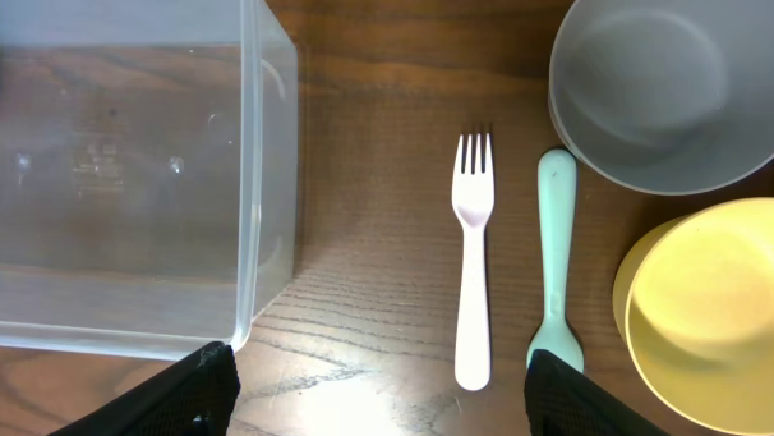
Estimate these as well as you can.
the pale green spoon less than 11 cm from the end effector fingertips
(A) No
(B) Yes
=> (A) No
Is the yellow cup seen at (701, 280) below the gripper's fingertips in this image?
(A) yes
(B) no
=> (B) no
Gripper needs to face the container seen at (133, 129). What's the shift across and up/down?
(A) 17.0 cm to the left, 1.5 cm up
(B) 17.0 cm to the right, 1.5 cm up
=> (A) 17.0 cm to the left, 1.5 cm up
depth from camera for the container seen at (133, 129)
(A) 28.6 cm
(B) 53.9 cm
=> (A) 28.6 cm
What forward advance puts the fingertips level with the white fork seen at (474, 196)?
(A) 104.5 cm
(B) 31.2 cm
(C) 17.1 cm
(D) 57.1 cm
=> (C) 17.1 cm
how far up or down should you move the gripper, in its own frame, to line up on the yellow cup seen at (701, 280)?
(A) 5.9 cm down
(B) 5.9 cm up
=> (A) 5.9 cm down
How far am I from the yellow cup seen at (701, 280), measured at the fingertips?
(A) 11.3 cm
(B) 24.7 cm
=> (B) 24.7 cm
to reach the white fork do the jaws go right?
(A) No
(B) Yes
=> (B) Yes
